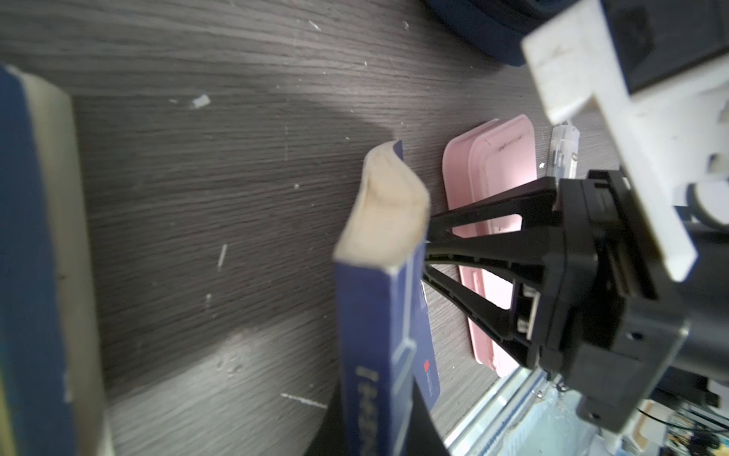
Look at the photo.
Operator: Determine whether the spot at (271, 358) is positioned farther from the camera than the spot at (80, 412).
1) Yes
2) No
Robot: 1
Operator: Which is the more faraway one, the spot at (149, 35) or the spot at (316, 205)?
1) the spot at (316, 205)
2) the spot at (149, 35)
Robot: 1
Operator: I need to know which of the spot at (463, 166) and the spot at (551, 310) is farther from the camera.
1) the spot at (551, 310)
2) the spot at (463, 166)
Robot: 2
